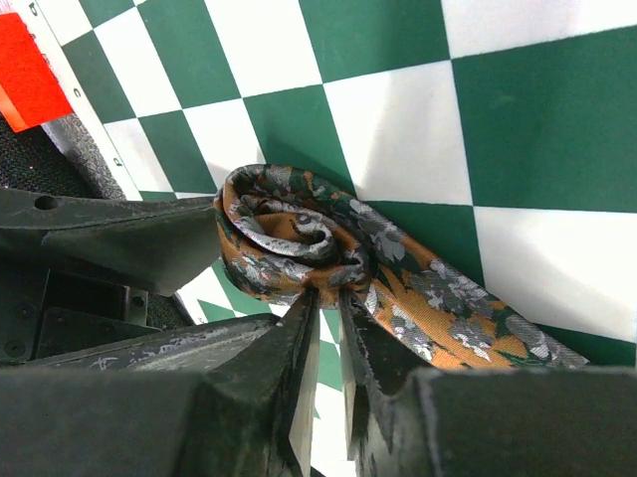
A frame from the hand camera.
Distance of the surface at [387, 126] relative to the surface at [359, 56]? Measure in inches. Number only.
Answer: 0.8
How far is the surface at [482, 322] away from the surface at [217, 151]? Measure in inches. Number only.
Answer: 4.5
What is the depth value of the surface at [482, 322]? Measure in inches. Number only.
Answer: 4.5
Say the depth of the surface at [217, 151]. Measure in inches. Number only.
Answer: 6.7
Give the depth of the surface at [387, 126] relative to the camera. Measure in inches. Number only.
Answer: 4.5
Find the depth of the surface at [359, 56]. Measure in inches. Number only.
Answer: 4.3
please estimate depth for the surface at [485, 97]
Measure in inches. Number only.
Answer: 3.7
